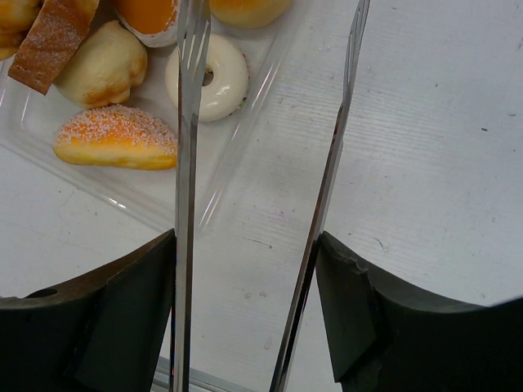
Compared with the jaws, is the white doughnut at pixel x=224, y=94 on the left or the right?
left
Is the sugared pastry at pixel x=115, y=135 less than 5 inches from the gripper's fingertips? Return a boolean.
false
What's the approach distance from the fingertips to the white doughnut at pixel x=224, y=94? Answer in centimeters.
around 14.4 centimeters
